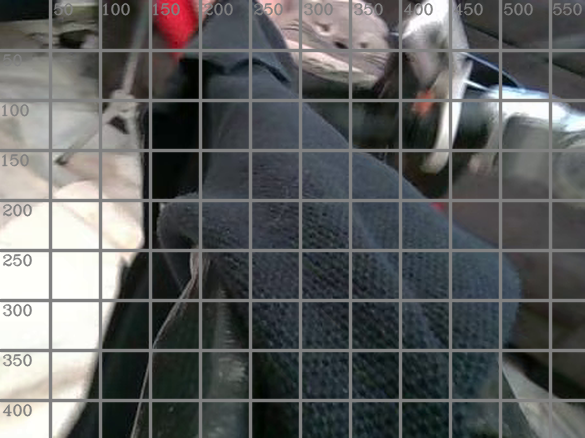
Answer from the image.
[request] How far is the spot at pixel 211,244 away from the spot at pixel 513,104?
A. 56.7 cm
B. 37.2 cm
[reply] B
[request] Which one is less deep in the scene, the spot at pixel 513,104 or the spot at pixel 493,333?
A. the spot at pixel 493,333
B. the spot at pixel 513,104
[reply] A
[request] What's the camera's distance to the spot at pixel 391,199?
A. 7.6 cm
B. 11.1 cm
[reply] A
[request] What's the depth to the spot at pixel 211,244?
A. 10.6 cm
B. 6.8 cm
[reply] B
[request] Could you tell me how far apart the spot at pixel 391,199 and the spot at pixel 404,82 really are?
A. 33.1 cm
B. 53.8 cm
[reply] A
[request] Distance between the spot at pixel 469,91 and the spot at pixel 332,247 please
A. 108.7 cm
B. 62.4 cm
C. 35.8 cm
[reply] C
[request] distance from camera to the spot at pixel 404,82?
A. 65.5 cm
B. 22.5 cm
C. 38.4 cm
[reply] C
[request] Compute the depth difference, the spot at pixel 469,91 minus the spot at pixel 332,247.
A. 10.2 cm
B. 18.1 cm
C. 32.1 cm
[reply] C
